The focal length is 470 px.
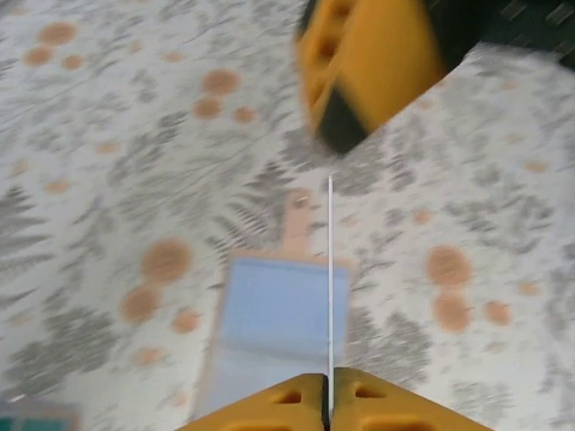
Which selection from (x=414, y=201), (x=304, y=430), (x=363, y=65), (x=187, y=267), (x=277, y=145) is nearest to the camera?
(x=304, y=430)

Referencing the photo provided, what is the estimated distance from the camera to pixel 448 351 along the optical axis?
1.178 feet

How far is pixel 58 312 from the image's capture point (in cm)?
37.5

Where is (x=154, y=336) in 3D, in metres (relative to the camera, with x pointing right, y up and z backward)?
(-0.101, -0.092, -0.365)

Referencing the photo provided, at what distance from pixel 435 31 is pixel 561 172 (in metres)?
0.372

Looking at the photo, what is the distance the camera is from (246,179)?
0.446 metres

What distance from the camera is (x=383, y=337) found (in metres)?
0.365

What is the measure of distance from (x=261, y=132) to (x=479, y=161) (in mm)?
221

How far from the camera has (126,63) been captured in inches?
20.86

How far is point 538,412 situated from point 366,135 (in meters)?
0.296

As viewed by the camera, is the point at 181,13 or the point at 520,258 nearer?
the point at 520,258

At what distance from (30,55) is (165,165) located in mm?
223

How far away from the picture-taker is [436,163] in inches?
18.07

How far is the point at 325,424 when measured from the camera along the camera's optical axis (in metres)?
0.070

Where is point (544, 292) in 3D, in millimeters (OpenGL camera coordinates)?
(219, -65, -386)

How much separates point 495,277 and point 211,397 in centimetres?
25.0

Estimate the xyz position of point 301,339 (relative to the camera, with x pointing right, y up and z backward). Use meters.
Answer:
(0.011, -0.094, -0.357)

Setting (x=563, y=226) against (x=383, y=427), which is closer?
(x=383, y=427)

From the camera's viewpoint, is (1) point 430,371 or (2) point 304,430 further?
(1) point 430,371

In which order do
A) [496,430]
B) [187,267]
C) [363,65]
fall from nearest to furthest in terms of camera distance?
1. [363,65]
2. [496,430]
3. [187,267]

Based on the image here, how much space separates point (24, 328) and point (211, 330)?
14.1 centimetres

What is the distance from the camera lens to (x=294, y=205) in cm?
43.1

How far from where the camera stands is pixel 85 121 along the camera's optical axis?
48.2cm
